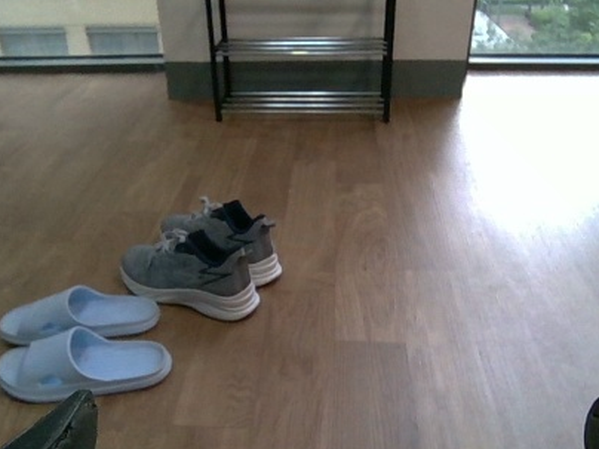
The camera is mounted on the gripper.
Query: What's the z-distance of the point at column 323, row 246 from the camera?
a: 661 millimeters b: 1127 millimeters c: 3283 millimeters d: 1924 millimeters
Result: b
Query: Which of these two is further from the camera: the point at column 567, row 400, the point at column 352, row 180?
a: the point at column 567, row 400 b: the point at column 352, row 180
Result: b
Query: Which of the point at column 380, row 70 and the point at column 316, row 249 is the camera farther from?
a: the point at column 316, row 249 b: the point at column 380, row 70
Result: b
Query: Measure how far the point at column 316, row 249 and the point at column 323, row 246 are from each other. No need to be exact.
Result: 19 millimeters
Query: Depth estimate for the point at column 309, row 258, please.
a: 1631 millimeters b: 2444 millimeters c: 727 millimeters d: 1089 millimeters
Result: d
